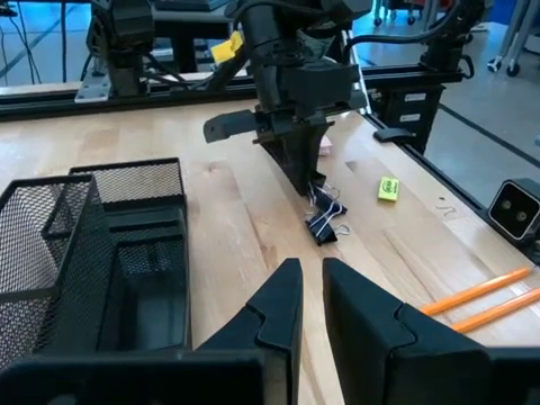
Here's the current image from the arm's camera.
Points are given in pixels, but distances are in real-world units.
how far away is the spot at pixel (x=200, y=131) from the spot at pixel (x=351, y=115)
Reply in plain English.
The segment joining the spot at pixel (x=351, y=115) and the spot at pixel (x=200, y=131) has a length of 243mm.

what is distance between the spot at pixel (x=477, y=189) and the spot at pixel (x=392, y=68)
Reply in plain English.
Between the spot at pixel (x=477, y=189) and the spot at pixel (x=392, y=68), the distance is 1314mm.

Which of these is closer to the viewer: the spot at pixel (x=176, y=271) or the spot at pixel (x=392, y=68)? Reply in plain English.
In the comparison between the spot at pixel (x=176, y=271) and the spot at pixel (x=392, y=68), the closer to the camera is the spot at pixel (x=176, y=271).

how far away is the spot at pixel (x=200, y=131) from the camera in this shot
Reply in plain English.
The z-distance from the camera to the spot at pixel (x=200, y=131) is 540mm.

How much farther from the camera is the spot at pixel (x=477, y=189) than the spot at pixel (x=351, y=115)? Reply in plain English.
The camera's distance to the spot at pixel (x=477, y=189) is greater than its distance to the spot at pixel (x=351, y=115) by 1160mm.

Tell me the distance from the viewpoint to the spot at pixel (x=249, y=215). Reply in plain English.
The range from the camera to the spot at pixel (x=249, y=215) is 379mm.

